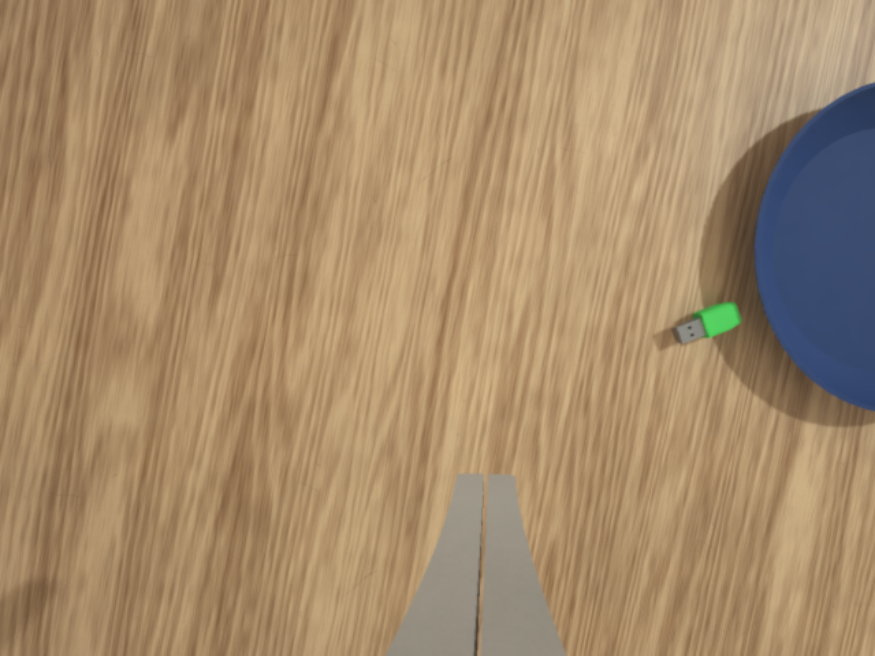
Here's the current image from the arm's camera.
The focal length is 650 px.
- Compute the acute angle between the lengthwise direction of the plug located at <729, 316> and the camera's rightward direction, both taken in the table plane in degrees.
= 21
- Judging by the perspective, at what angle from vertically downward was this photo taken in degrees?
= 4
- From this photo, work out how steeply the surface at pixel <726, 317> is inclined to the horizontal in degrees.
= 4
